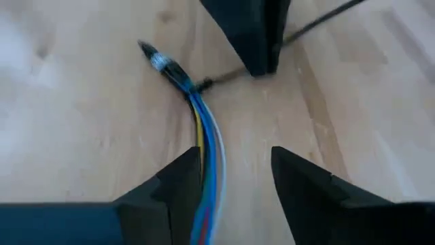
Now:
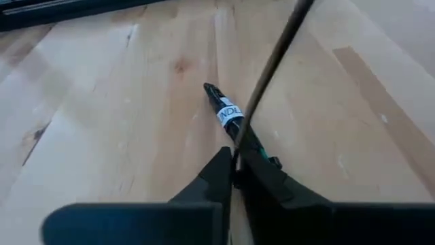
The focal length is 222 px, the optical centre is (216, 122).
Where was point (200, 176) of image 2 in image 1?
on the gripper
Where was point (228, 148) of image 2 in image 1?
on the gripper
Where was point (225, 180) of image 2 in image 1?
on the gripper
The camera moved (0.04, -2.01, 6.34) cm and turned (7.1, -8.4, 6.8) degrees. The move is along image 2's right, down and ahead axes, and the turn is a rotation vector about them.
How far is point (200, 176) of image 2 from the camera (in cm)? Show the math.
Match in image 1: it moves with the camera, so can't triangulate
Depth ≈ 7.4 cm
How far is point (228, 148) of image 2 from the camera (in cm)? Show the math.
Match in image 1: it moves with the camera, so can't triangulate
Depth ≈ 10.4 cm
